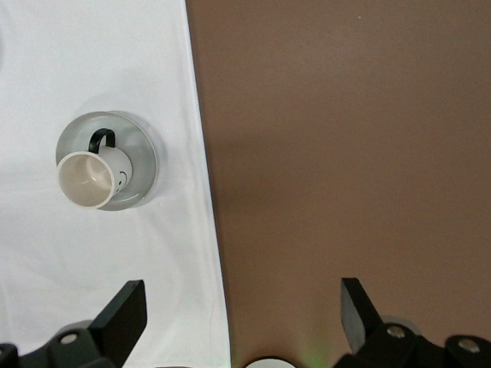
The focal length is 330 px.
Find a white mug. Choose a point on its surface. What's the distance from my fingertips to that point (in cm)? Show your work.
Where the fingertips would meet: at (243, 284), depth ~ 16.4 cm
White mug: at (93, 175), depth ~ 57.4 cm
Ahead = object depth - fingertip depth = 57.4 - 16.4 = 41.0 cm
Right of the fingertips ~ -28.9 cm
Down from the fingertips ~ -4.0 cm
Distance = sqrt(ahead**2 + right**2 + down**2) = sqrt(41.0**2 + (-28.9)**2 + (-4.0)**2) = 50.3 cm
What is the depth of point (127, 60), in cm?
56.2
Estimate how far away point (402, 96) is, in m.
0.557
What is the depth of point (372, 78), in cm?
55.3
